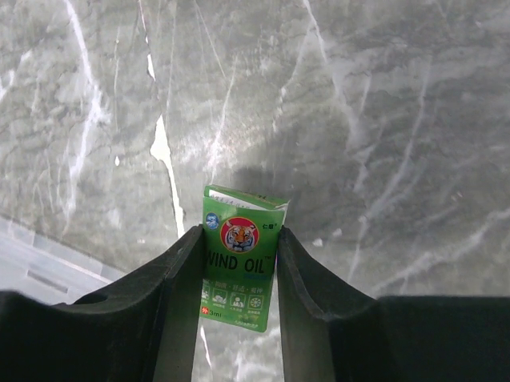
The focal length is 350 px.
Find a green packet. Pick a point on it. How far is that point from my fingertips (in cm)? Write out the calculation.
Where the fingertips would meet: at (241, 234), depth ≈ 14.9 cm
Green packet: at (244, 216), depth ≈ 13.3 cm
Ahead = object depth - fingertip depth = 13.3 - 14.9 = -1.6 cm
Right of the fingertips ≈ 0.2 cm
Down from the fingertips ≈ -0.9 cm
Total distance = √(ahead² + right² + down²) = √((-1.6)² + 0.2² + (-0.9)²) = 1.8 cm
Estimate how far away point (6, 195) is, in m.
0.20
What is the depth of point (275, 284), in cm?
17.3
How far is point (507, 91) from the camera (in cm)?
14.1
